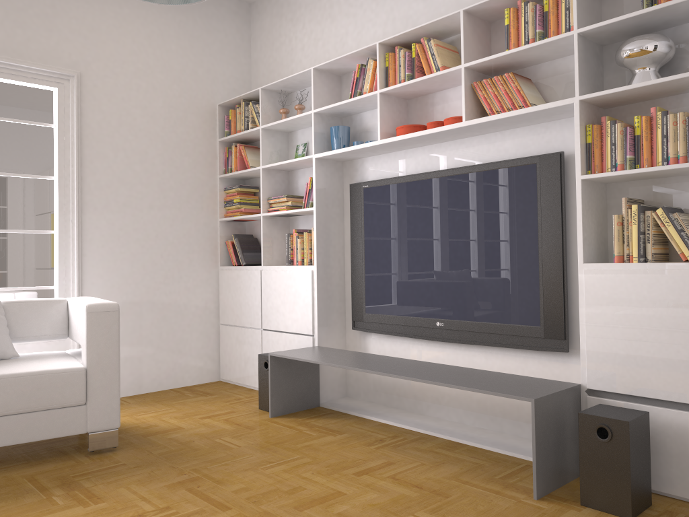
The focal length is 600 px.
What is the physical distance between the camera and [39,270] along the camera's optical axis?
4376mm

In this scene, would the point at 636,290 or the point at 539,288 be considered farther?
the point at 539,288

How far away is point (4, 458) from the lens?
3256 millimetres

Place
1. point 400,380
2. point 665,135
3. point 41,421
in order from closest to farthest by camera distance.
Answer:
point 665,135 < point 41,421 < point 400,380

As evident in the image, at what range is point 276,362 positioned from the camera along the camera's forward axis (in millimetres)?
4066

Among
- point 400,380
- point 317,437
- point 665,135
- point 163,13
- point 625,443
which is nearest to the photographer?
point 625,443

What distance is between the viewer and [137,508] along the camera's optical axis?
256cm

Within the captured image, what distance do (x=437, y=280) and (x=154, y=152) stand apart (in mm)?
2660

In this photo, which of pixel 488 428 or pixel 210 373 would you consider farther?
pixel 210 373

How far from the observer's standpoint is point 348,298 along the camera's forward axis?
14.8ft

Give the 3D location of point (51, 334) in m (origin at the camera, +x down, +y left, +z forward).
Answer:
(0.55, 1.82, 3.72)

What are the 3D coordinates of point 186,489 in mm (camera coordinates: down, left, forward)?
(1130, 732, 2768)

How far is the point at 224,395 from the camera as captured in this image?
15.5ft

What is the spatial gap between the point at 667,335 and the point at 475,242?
1238mm

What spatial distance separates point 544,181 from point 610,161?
45 centimetres

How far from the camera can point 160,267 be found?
4.97 metres

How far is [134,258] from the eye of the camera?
15.8 ft

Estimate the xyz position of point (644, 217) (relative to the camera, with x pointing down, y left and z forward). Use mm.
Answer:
(-130, -1382, 2750)

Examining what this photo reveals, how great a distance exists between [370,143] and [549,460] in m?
2.21

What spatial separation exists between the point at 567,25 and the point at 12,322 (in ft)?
11.7

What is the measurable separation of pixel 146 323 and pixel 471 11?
3.39 metres

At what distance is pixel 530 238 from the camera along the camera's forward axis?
130 inches

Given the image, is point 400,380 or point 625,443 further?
point 400,380
